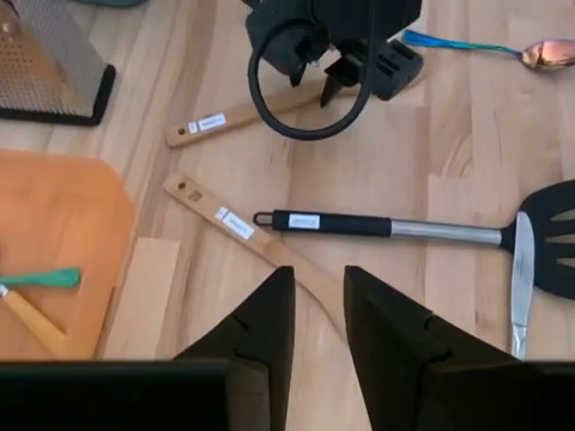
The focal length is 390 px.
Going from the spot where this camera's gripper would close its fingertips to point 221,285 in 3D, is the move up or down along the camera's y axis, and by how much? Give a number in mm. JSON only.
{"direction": "down", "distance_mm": 44}

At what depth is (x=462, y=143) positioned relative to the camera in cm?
41.2

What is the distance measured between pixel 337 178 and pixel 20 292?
12.40 inches

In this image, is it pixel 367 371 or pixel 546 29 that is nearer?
pixel 367 371

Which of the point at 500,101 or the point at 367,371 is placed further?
the point at 500,101

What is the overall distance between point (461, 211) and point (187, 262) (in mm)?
271

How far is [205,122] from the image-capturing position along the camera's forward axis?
0.409 m

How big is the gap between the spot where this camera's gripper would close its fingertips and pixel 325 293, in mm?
245

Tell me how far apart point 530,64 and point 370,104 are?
19.4 centimetres

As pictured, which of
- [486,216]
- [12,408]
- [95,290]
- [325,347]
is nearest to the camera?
[12,408]

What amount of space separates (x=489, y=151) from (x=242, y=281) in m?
0.289

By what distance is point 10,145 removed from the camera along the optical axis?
0.398 meters

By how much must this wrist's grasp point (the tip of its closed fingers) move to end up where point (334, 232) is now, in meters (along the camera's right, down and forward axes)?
(0.034, -0.004, 0.251)

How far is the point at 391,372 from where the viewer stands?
71mm

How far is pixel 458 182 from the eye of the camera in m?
0.395

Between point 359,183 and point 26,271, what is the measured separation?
328mm

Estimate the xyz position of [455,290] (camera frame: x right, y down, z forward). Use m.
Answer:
(0.155, 0.069, 0.358)

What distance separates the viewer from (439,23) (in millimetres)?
468

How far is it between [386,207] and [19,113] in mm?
393

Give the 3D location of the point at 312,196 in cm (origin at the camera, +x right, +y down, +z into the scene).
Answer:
(2.4, -1.8, 38.7)

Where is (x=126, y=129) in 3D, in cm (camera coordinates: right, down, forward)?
(-17.1, -9.0, 40.8)

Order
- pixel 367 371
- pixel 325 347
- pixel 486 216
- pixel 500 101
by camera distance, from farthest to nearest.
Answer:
pixel 500 101
pixel 486 216
pixel 325 347
pixel 367 371

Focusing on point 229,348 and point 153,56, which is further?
point 153,56

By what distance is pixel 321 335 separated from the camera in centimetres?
34.2

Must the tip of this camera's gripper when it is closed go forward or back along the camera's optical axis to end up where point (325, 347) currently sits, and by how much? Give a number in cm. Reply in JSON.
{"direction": "forward", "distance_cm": 22.9}

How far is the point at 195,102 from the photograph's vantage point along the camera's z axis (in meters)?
0.422

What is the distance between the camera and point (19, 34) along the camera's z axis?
304mm
